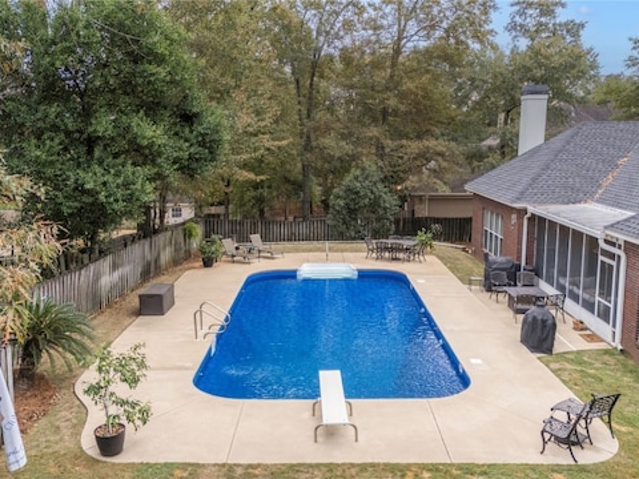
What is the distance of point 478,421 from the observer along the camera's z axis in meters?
8.34

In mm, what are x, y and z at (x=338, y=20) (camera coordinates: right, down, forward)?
(931, -10541, 27630)

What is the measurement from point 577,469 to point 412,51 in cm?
2391

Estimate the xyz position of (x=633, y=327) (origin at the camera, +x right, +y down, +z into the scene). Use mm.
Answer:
(6048, 1707, 10995)

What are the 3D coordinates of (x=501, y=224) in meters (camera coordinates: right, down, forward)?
(6.22, -0.52, 19.57)

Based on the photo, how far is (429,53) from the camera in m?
27.6

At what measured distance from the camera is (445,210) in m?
31.7

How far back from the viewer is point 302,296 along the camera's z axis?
1773 centimetres

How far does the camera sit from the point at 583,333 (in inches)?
502

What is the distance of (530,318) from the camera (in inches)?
453

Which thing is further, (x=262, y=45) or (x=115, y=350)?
(x=262, y=45)

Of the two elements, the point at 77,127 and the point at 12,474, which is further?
the point at 77,127

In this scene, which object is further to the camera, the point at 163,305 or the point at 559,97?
the point at 559,97

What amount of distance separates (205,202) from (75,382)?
19071 millimetres

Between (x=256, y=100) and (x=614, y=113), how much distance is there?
75.3ft

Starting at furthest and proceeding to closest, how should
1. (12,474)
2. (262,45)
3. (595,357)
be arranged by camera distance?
1. (262,45)
2. (595,357)
3. (12,474)

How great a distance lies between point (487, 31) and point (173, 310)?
20738 millimetres

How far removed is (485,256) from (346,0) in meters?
14.2

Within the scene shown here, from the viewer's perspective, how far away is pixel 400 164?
27.7 meters

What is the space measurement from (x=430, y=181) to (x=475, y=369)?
1722cm

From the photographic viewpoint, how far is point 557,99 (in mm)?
29441

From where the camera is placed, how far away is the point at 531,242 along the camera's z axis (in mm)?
16929

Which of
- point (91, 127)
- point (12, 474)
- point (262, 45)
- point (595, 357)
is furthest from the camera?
point (262, 45)
